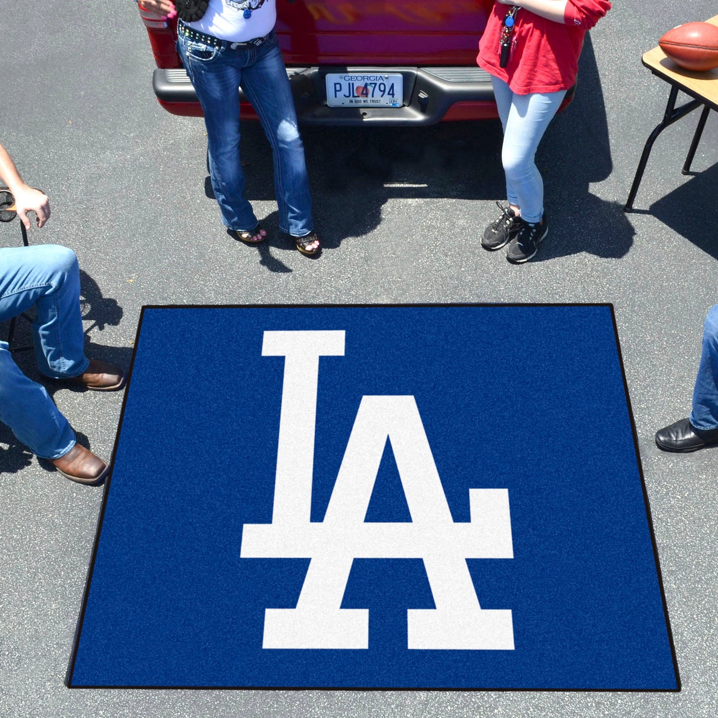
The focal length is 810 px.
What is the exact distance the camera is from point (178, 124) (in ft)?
15.0

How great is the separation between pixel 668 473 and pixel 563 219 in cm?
143

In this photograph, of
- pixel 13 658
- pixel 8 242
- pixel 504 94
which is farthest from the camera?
pixel 8 242

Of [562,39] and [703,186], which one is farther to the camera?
[703,186]

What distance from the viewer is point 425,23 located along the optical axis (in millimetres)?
3591

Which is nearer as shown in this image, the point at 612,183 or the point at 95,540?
the point at 95,540

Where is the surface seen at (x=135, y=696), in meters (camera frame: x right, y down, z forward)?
(-0.77, 1.17, 2.80)

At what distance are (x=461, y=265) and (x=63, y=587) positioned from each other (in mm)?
2234

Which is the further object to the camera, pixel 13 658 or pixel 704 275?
pixel 704 275

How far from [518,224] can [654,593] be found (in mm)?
1832

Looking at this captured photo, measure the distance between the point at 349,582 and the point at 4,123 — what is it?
336cm

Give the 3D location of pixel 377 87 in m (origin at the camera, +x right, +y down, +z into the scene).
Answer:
(0.08, -1.22, 3.65)

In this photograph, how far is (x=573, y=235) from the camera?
157 inches

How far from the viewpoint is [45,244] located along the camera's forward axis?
138 inches

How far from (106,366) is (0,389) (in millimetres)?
608

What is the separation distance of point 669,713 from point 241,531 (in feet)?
5.43

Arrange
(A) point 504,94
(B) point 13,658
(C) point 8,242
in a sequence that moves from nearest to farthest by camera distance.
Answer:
(B) point 13,658, (A) point 504,94, (C) point 8,242

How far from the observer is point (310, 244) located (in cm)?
390

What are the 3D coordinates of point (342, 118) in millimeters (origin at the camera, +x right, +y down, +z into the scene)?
(-76, -1105, 3747)

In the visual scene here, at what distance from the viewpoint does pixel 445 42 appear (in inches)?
144

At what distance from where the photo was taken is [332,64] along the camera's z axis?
12.2 feet

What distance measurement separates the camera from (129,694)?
280 centimetres

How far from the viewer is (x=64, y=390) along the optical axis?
3.59 metres
